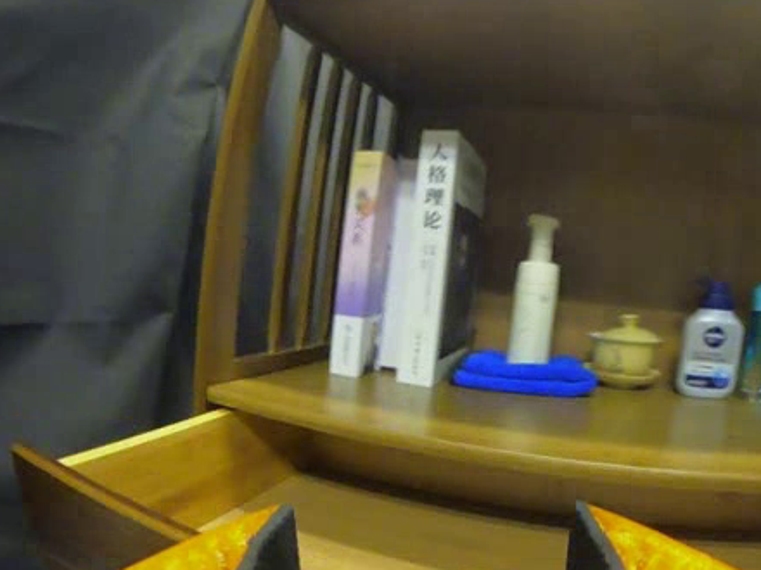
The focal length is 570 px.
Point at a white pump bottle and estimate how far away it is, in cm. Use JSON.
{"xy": [542, 273], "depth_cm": 57.7}
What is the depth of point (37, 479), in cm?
23.2
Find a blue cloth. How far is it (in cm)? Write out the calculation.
Location: (556, 377)
Opposite edges: (458, 368), (594, 379)
Size in pixels = √((594 − 458)² + (379 − 368)²) = 136 px
Physical size ≈ 12.9 cm
Distance = focal length × physical size / size in pixels = 570 × 12.9 / 136 = 54.1 cm
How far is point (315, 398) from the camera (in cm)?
42.9
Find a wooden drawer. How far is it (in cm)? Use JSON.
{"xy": [403, 555], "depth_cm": 36.6}
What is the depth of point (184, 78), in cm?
94.9
